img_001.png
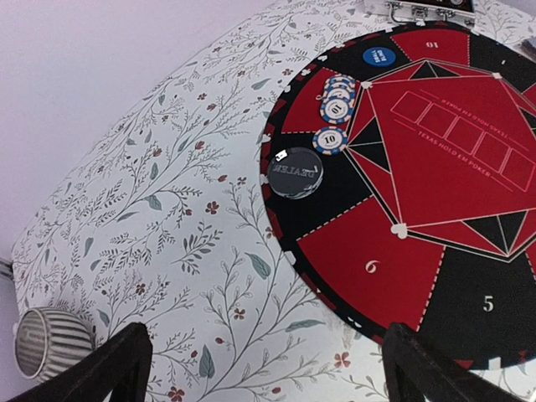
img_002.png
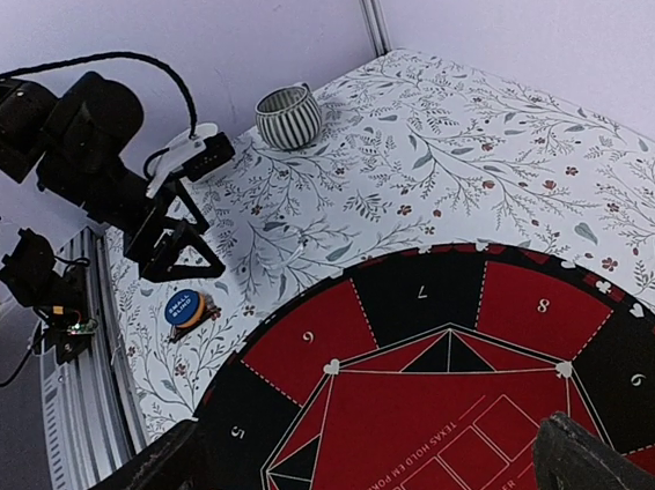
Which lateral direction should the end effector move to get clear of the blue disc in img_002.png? right
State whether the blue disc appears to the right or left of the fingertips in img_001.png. right
